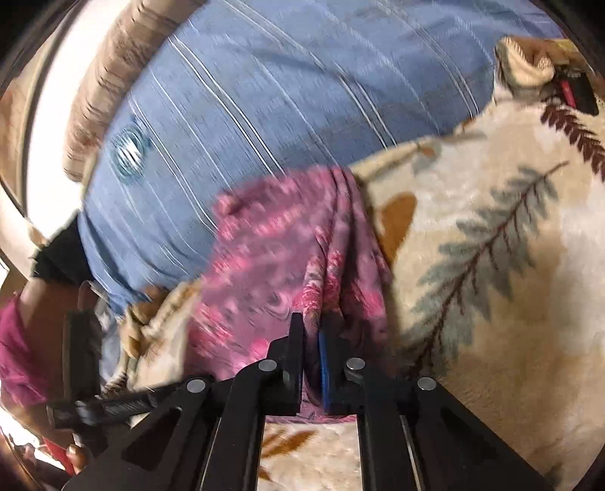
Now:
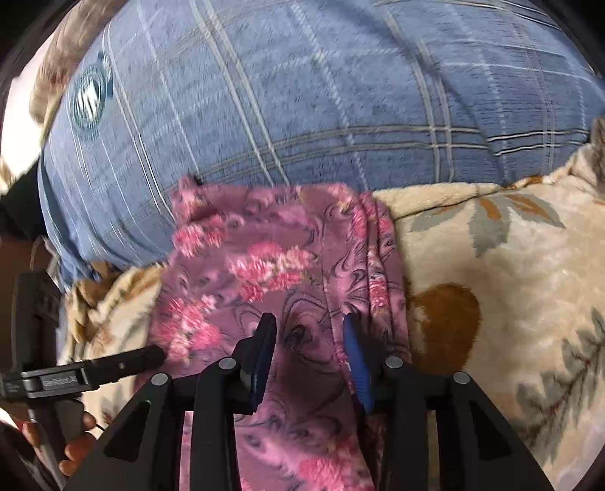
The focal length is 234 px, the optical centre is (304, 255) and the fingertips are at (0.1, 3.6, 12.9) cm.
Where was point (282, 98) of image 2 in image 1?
[272, 126]
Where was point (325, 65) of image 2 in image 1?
[290, 99]
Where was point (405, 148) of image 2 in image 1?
[354, 134]
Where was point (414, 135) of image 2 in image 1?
[356, 124]
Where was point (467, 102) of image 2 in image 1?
[384, 91]
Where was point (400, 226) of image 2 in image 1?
[365, 183]
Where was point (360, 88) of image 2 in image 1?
[314, 107]
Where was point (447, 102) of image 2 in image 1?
[369, 97]
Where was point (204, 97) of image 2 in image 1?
[224, 137]
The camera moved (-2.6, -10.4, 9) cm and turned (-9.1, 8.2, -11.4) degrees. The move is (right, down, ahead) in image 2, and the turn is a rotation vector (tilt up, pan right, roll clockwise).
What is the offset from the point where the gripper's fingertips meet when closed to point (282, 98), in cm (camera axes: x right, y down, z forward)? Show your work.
Match in image 1: (272, 126)
Lens distortion: significant, but it mostly cancels in the depth
Without the rotation = (272, 126) rotated by (9.1, -8.2, 11.4) degrees = (266, 60)
Disparity in y = 60 - 98 = -38 px
Pixels from centre = 60 - 255 = -195 px
Depth = (focal length * move down - pixels from centre * move ahead) / disparity = (234 * (-10.4) - (-195) * 9) / (-38) = (-2433.6 - (-1755)) / (-38) = -678.6 / (-38) = 17.9 cm
Right of the camera ≈ -2.0 cm
Down from the camera ≈ -14.5 cm
Offset = (right, down, depth) - fingertips = (-2.0, -14.5, 17.9) - (0.1, 3.6, 12.9) = (-2.1, -18.1, 5.0) cm
Between the fingers? no
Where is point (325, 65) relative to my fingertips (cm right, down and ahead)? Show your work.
Match in image 1: (290, 99)
Lens distortion: significant, but it mostly cancels in the depth
Without the rotation = (290, 99) rotated by (9.1, -8.2, 11.4) degrees = (292, 33)
Disparity in x = 292 - 325 = -33 px
Pixels from centre = 292 - 304 = -12 px
Depth = (focal length * move right - pixels from centre * move ahead) / disparity = (234 * (-2.6) - (-12) * 9) / (-33) = (-608.4 - (-108)) / (-33) = -500.4 / (-33) = 15.2 cm
Right of the camera ≈ 1.9 cm
Down from the camera ≈ -16.5 cm
Offset = (right, down, depth) - fingertips = (1.9, -16.5, 15.2) - (0.1, 3.6, 12.9) = (1.8, -20.1, 2.3) cm
Between the fingers? no
